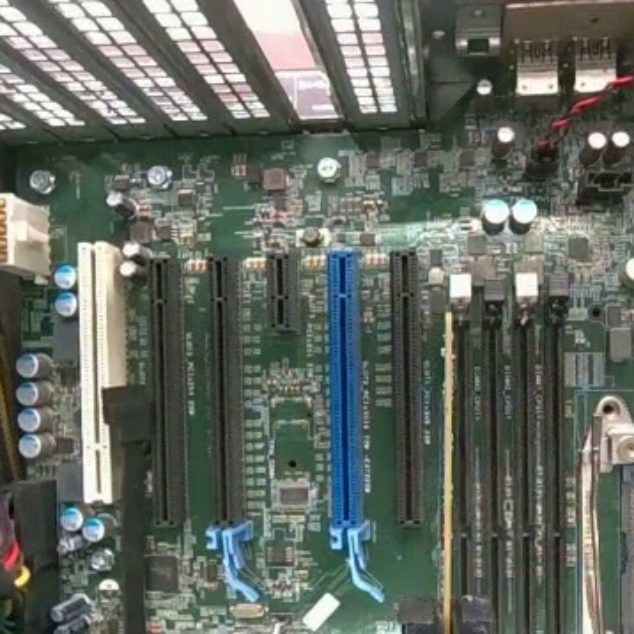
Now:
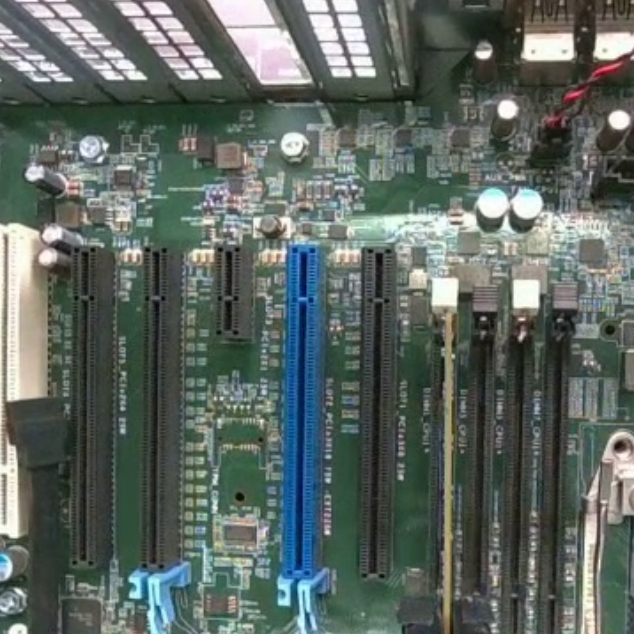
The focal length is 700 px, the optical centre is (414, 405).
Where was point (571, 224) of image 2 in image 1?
[560, 226]
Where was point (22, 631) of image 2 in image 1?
[111, 585]
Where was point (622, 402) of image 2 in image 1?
[609, 372]
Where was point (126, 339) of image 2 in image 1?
[192, 335]
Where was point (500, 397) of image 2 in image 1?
[507, 371]
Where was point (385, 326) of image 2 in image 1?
[411, 316]
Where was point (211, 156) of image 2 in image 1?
[259, 180]
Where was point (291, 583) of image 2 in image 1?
[341, 531]
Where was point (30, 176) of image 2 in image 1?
[111, 201]
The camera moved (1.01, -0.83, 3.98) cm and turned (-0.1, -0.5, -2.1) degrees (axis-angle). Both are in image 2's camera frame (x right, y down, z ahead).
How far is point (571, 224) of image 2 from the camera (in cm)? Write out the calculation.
Same point in image 1: (560, 226)
Lens distortion: small
With the camera's turn undone = (560, 226) rotated by (0.1, 0.5, 2.1) degrees = (573, 230)
Disparity in y = 230 - 224 = 6 px, too small to triangulate
Depth by eye ≈ 19.2 cm
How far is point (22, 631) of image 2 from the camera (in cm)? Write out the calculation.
Same point in image 1: (111, 585)
Lens distortion: small
With the camera's turn undone = (111, 585) rotated by (0.1, 0.5, 2.1) degrees = (112, 572)
Disparity in x = 112 - 22 = 90 px
Pixels from centre = 112 - 414 = -302 px
Depth = (focal length * move right - pixels from centre * move ahead) / disparity = (700 * 1.01 - (-302) * 3.98) / 90 = (707 - (-1201.96)) / 90 = 1908.96 / 90 = 21.2 cm
